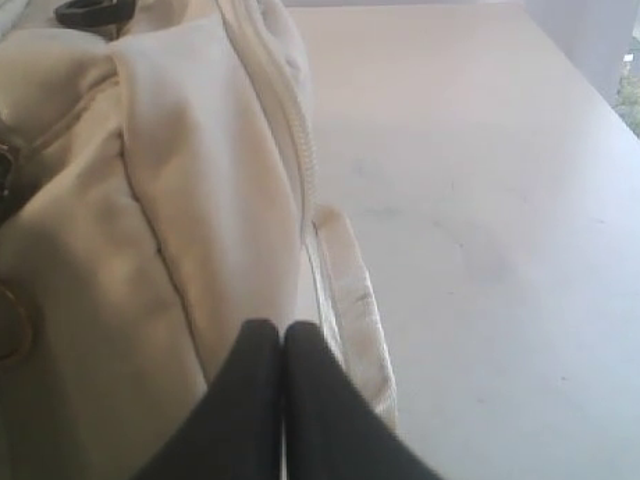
Question: How far apart are point column 60, row 103 and point column 74, row 54 in real space, point to point, in centimeters? Just the number.
Answer: 1.2

Question: How far back from the lens is point column 379, row 110, in centimeters? Just the number.
Answer: 51.8

Question: Depth-wise, point column 558, row 455 or point column 341, row 427: which comes first?
Answer: point column 341, row 427

Question: Distance from camera to point column 74, row 54: does it exceed 30 centimetres?
Answer: no

Question: Please compare point column 393, row 214 and point column 60, row 103 and say which is nearer to the camera.
Answer: point column 60, row 103

Question: Could you work out the distance between point column 582, row 469 and point column 379, row 110, in centimeters? Just the number.
Answer: 30.0

